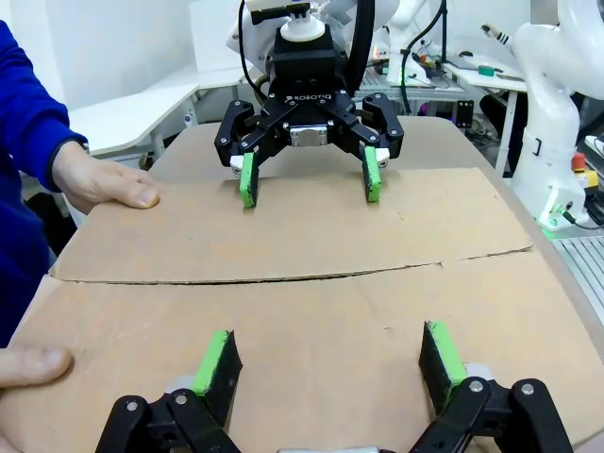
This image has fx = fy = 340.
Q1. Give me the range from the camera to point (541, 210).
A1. 558 mm

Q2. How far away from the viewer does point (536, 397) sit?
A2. 76 mm

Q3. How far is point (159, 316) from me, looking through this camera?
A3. 178 mm

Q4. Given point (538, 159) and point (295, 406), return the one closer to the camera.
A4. point (295, 406)

